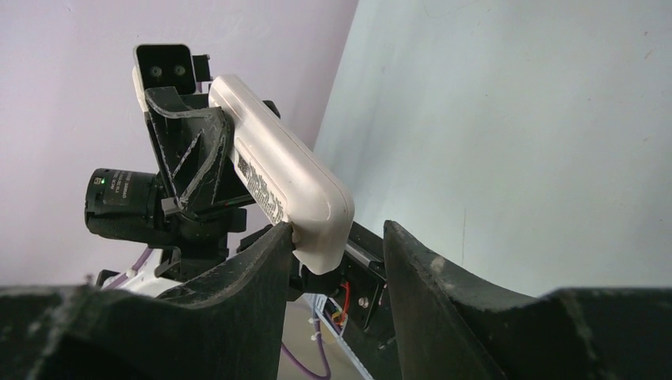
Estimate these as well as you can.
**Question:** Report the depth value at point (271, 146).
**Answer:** About 15.8cm

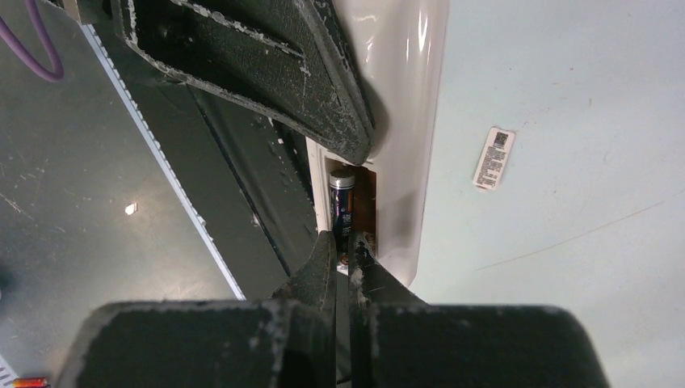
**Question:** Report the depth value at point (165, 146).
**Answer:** About 34.9cm

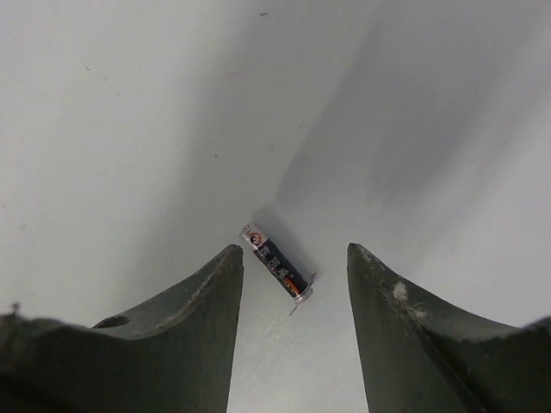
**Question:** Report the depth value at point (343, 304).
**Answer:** About 17.6cm

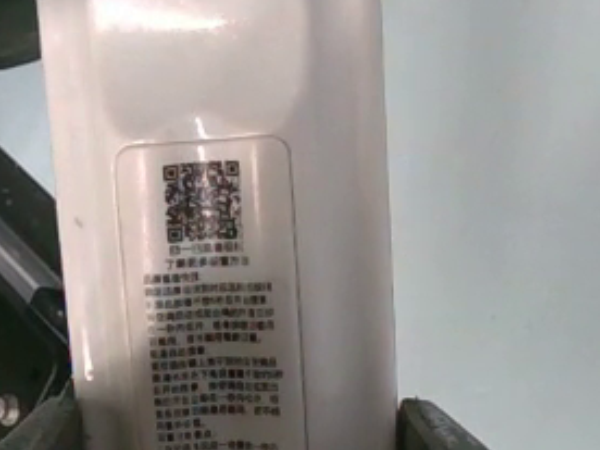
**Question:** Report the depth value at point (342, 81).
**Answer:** About 12.5cm

